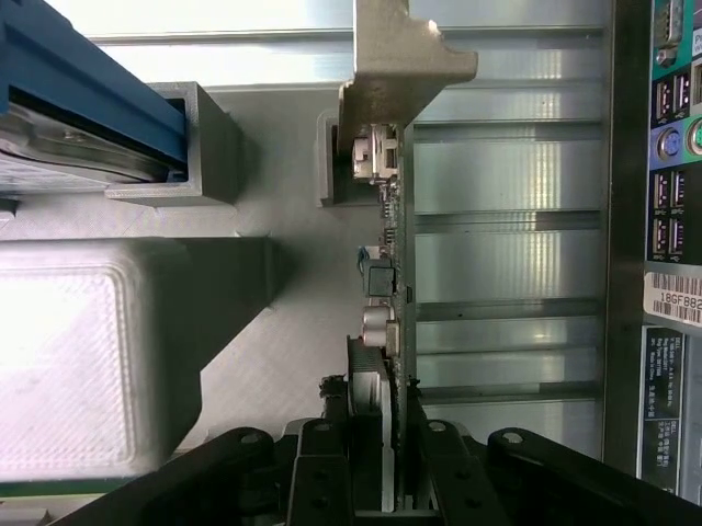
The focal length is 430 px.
nearer the camera, the point at (255,63) or the point at (323,454)	point at (323,454)
d(the point at (191,269), the point at (43,49)) (centimetres)	5.1
line length the point at (255,63) to the point at (649,147) (centimetres)	16.7
